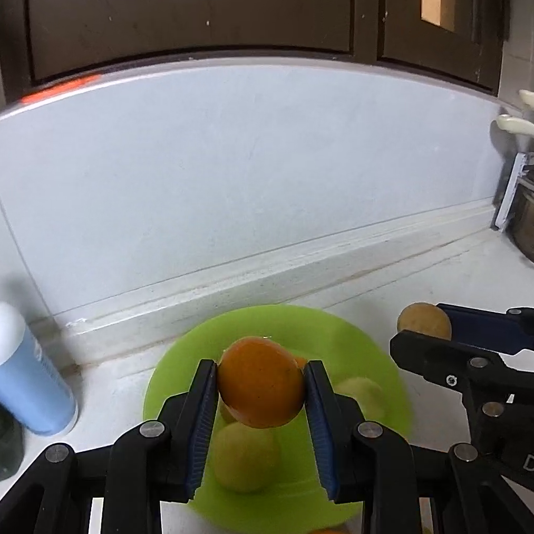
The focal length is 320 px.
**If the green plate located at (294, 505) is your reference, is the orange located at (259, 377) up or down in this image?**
up

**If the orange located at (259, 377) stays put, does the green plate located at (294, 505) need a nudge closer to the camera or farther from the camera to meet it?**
closer

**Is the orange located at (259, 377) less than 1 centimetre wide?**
no

